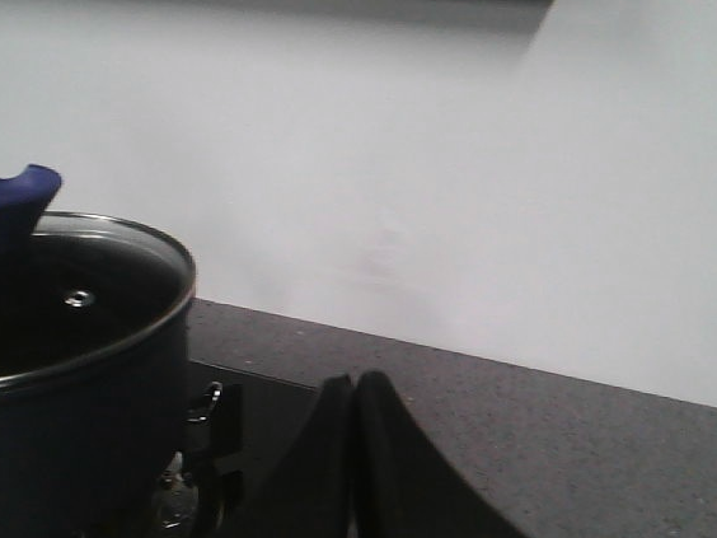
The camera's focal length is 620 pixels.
Looking at this photo, is the spot at pixel x=492, y=160 or the spot at pixel x=136, y=361 farther from where the picture was taken?
Answer: the spot at pixel x=492, y=160
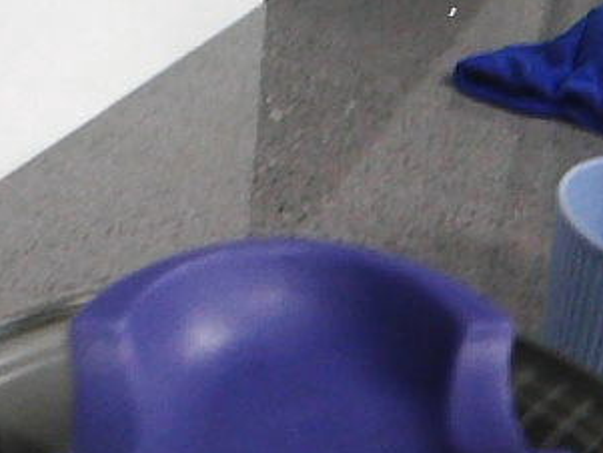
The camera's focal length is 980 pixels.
Looking at this photo, is the spot at pixel x=275, y=327 or the spot at pixel x=79, y=49 farther from where the picture was taken?
Answer: the spot at pixel x=79, y=49
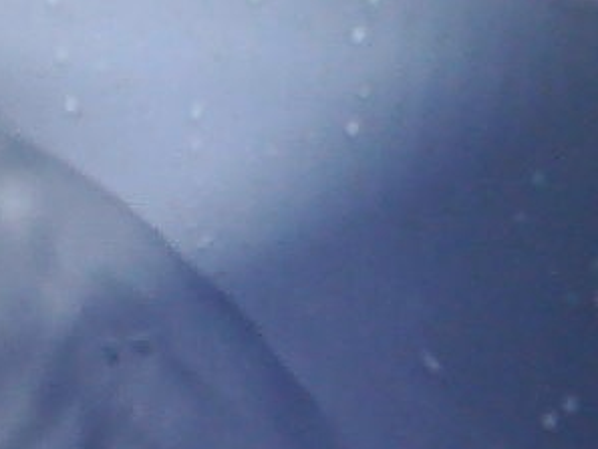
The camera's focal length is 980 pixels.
Looking at this photo, is the spot at pixel x=216, y=254 or the spot at pixel x=500, y=51 farther from where the picture was taken?
Answer: the spot at pixel x=216, y=254
